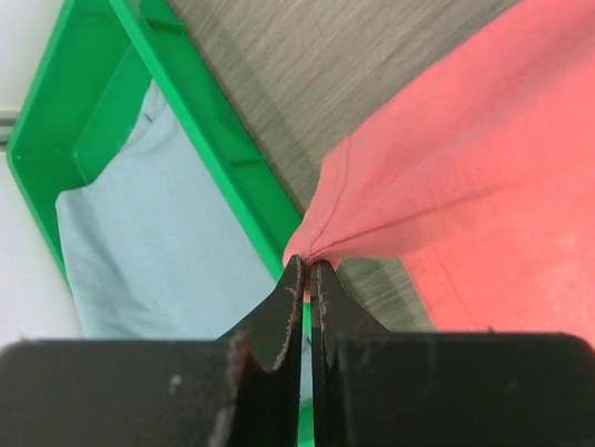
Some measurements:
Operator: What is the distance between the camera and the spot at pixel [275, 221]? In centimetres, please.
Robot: 28.5cm
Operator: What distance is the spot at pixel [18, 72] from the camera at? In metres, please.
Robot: 0.406m
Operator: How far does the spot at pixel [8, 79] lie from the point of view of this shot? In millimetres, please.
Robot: 409mm
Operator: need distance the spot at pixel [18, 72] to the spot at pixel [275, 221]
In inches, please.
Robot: 11.9in
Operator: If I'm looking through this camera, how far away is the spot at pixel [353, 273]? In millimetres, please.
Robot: 302mm
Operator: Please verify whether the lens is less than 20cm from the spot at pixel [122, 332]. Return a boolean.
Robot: False
